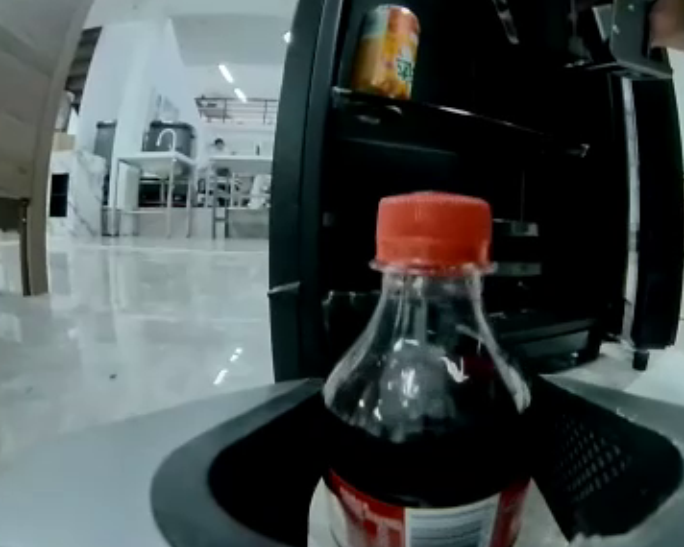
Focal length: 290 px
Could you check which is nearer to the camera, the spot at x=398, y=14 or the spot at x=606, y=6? Closer: the spot at x=606, y=6
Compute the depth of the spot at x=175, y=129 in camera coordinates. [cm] Estimated at 340.2 centimeters.
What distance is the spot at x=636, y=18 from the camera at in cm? About 7.9 centimeters.
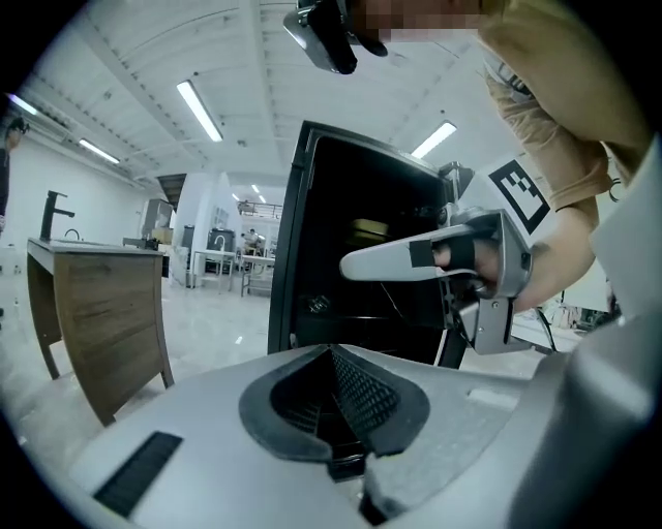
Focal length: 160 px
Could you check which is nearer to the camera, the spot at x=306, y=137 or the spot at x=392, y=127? Closer: the spot at x=306, y=137
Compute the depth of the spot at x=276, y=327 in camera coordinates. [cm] Estimated at 23.8 centimeters.
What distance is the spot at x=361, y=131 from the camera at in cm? About 242.7 centimeters.
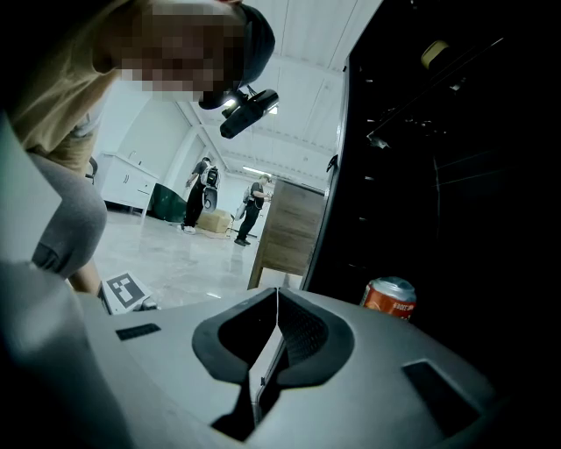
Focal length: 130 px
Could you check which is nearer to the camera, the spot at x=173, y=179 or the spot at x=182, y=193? Closer: the spot at x=173, y=179
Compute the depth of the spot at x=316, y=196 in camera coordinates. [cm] Estimated at 84.5 centimeters.
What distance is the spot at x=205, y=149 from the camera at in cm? About 406.0 centimeters.
